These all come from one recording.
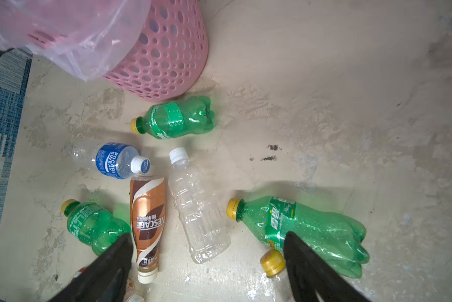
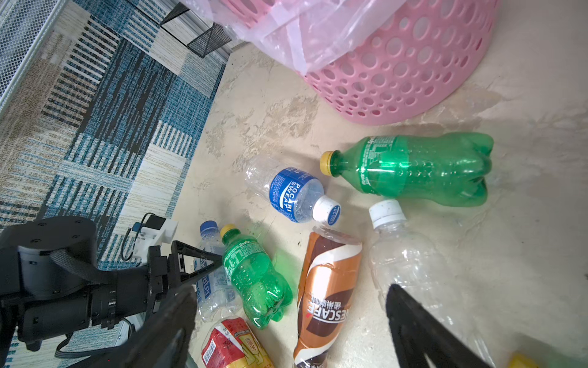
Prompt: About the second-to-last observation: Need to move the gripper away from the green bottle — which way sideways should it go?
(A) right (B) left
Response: B

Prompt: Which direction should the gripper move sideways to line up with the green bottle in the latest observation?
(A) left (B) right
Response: B

